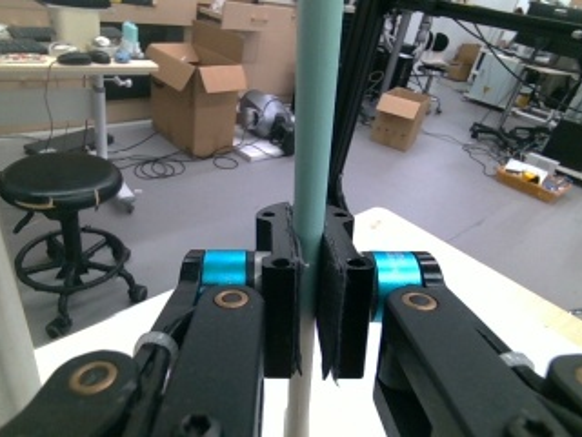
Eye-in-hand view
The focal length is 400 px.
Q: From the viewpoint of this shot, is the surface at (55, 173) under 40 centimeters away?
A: No
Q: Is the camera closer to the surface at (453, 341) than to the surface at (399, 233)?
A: Yes
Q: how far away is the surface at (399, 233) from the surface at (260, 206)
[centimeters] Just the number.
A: 127.9
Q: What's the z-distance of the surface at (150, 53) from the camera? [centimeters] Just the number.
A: 216.6
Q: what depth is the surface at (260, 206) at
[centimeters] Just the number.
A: 194.9
